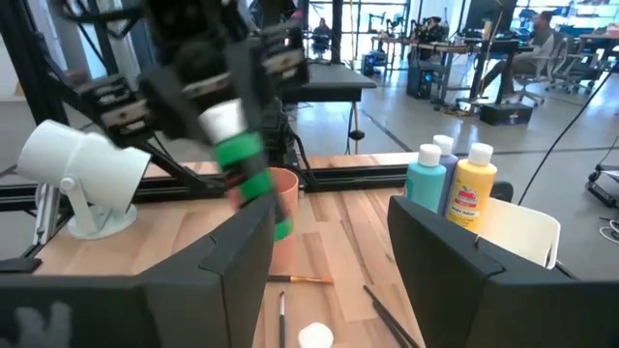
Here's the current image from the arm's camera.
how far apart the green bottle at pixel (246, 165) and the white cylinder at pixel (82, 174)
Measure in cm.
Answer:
37.9 cm
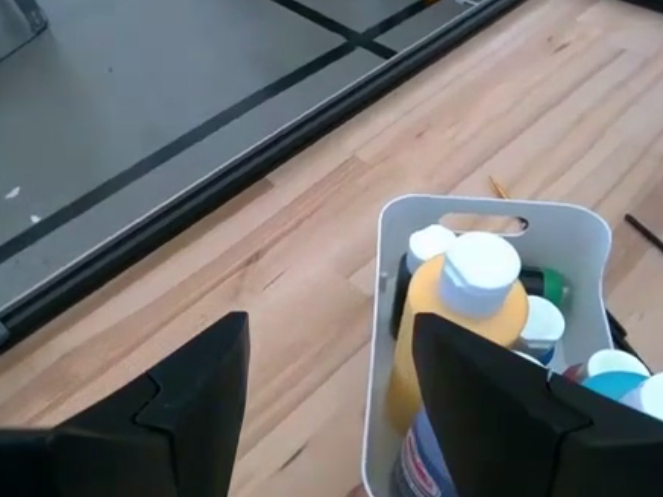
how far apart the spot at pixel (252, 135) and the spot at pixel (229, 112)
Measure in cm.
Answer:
16.9 cm
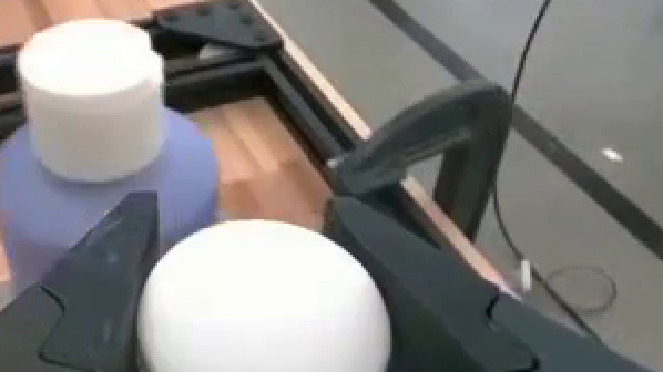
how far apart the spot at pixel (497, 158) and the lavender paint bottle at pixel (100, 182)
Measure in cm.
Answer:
27.9 cm
